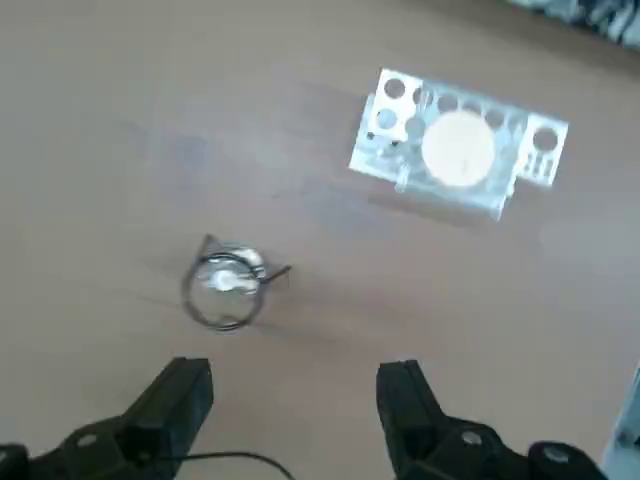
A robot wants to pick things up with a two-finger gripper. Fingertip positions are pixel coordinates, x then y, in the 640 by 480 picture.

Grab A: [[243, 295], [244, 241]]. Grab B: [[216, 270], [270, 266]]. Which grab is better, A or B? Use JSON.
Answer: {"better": "A", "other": "finger_hits_object"}

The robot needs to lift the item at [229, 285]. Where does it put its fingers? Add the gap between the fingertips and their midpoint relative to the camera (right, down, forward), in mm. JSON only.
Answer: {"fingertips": [[229, 241], [234, 295]], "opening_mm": 62, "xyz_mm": [-101, 27, 433]}

